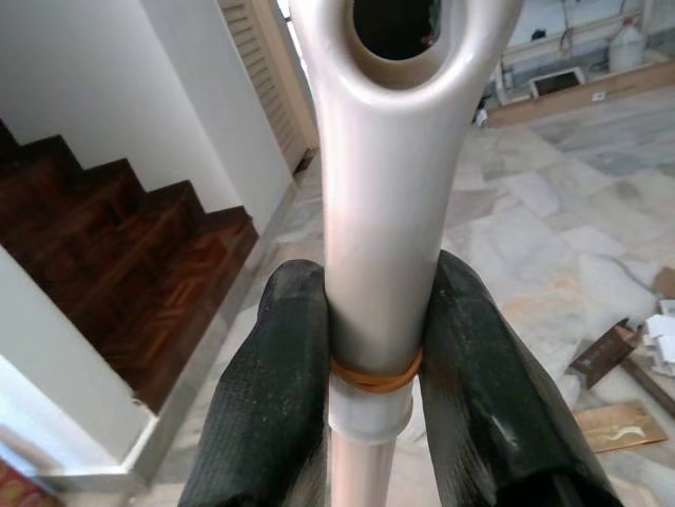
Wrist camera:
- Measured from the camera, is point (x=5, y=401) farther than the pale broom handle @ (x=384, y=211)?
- Yep
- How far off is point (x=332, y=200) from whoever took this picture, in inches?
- 2.8 in
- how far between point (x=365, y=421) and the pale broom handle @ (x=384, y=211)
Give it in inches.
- 2.2 in
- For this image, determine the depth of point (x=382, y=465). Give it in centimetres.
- 12.3 cm
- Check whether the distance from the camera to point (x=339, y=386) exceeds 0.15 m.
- Nope
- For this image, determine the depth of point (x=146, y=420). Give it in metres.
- 1.126 m
